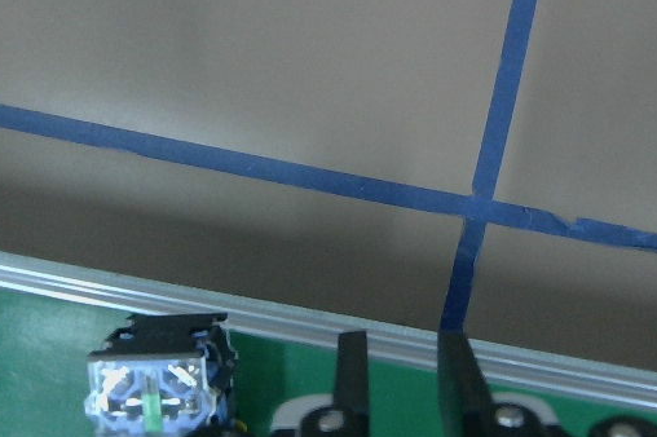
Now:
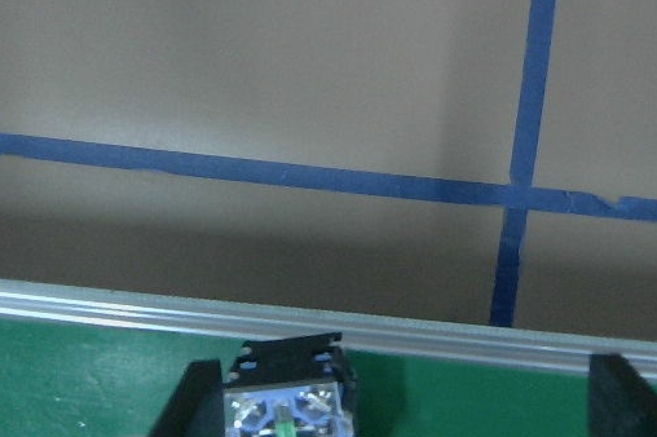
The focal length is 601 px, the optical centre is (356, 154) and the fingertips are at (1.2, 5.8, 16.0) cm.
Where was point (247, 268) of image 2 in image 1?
[204, 255]
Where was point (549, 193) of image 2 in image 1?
[508, 208]
